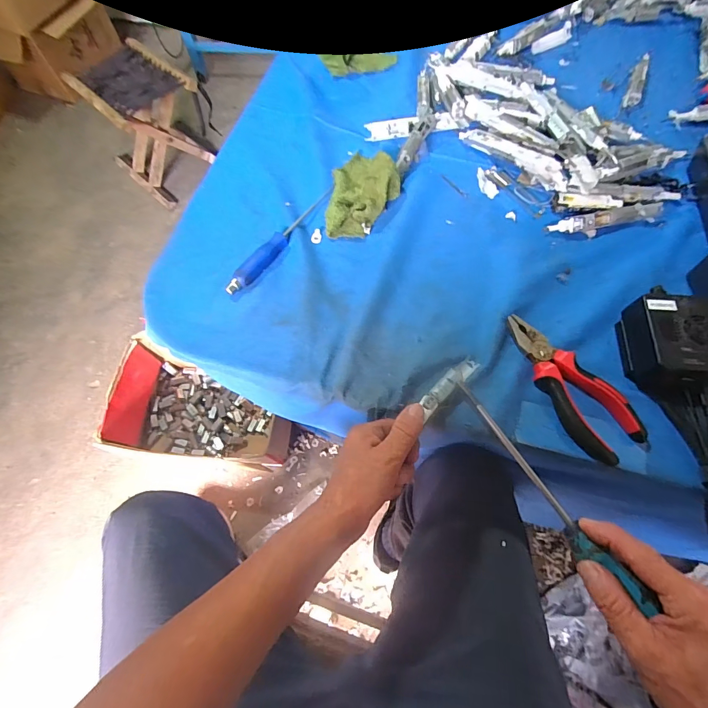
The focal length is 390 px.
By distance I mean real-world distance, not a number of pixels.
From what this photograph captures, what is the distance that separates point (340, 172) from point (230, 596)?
1.532 ft

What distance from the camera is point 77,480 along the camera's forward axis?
3.219ft

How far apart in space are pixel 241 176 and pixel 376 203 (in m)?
0.19

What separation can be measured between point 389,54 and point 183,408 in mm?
881

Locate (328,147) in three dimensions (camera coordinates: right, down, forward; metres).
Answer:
(-0.034, -0.274, 0.523)

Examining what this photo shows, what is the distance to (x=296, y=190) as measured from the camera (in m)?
0.50

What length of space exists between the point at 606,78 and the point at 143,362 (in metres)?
1.06

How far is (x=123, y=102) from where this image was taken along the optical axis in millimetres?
1159

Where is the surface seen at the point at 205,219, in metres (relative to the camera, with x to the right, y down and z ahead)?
(-0.183, -0.166, 0.488)

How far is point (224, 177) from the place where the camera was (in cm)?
51.3

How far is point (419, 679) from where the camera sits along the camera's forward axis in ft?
1.23

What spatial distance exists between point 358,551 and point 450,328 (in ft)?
2.25

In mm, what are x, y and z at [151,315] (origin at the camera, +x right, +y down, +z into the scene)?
(-215, -41, 418)

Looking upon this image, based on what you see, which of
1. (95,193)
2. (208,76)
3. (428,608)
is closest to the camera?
(428,608)

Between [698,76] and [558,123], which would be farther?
[698,76]

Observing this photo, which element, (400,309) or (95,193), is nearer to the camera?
(400,309)

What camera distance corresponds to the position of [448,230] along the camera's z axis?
462 mm

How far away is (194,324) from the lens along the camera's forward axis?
0.41m

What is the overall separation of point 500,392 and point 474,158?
32.3cm

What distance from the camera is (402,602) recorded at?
1.510 ft

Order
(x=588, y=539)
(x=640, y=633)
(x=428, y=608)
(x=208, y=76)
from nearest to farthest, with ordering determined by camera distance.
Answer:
1. (x=640, y=633)
2. (x=588, y=539)
3. (x=428, y=608)
4. (x=208, y=76)

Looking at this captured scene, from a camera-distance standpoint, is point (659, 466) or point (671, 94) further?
point (671, 94)

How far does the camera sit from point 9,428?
1.01m
